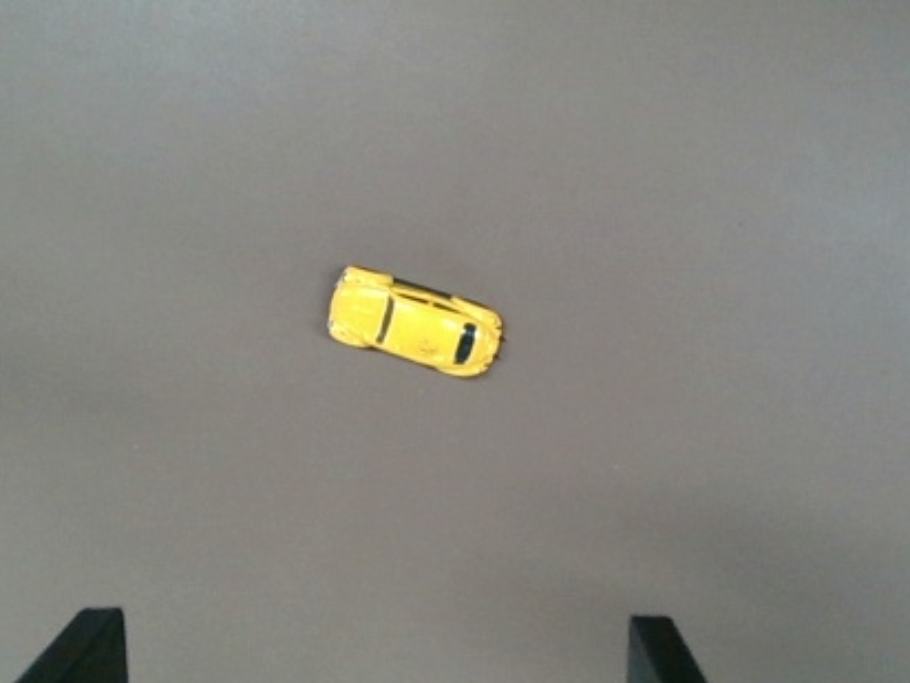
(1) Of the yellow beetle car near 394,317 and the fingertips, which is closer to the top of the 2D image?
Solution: The yellow beetle car near 394,317 is closer to the top edge than the fingertips.
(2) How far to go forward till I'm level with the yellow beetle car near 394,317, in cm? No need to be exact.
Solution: Close to 36cm.
